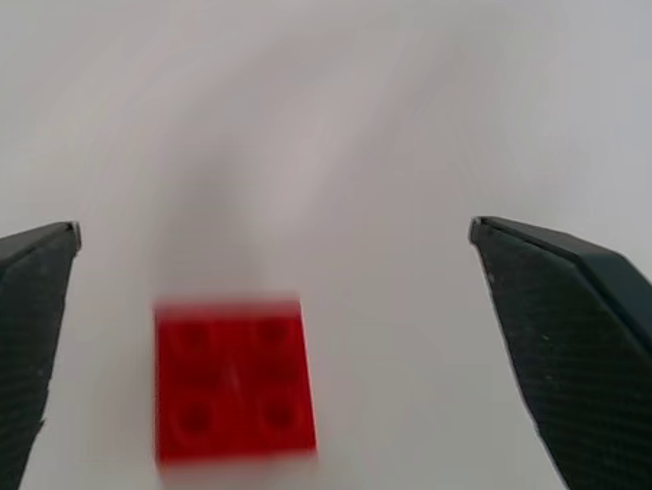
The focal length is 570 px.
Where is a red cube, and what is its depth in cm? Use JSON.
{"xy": [233, 383], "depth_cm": 11.8}
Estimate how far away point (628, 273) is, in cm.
7.2
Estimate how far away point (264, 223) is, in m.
0.176
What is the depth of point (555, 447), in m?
0.078
